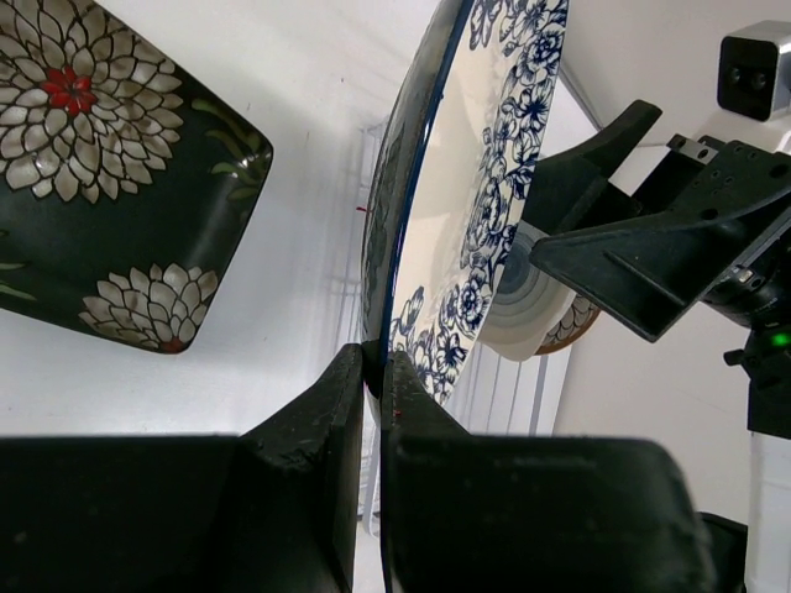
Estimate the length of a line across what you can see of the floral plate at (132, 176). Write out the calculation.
Actual span ≈ 20.7 cm
Edges: (135, 35), (135, 345)
Span in pixels = 345 - 35 = 310 px
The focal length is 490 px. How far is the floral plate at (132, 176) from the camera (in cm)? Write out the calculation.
Distance = focal length * actual span / span in pixels = 490 * 20.7 / 310 = 32.7 cm
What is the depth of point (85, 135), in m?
0.314
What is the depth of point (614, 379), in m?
0.928
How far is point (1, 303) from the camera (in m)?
0.283
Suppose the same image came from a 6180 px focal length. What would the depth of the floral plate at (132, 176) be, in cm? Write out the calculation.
Distance = focal length * actual span / span in pixels = 6180 * 20.7 / 310 = 412.7 cm
